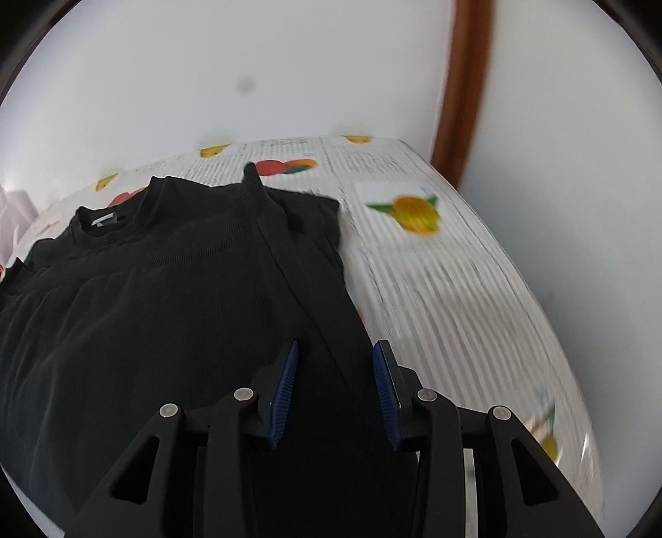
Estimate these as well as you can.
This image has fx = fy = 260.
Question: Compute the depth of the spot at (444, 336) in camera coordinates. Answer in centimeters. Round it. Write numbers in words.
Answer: sixteen centimetres

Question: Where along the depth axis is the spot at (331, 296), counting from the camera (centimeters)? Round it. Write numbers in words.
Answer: fourteen centimetres

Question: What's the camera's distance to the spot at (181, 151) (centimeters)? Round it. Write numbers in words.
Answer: thirty-six centimetres

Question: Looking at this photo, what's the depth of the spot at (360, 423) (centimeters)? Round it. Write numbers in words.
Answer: ten centimetres

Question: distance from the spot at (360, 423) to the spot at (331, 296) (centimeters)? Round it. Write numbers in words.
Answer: seven centimetres

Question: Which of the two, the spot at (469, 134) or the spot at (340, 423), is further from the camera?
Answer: the spot at (469, 134)

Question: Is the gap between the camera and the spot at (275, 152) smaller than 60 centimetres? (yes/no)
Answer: yes

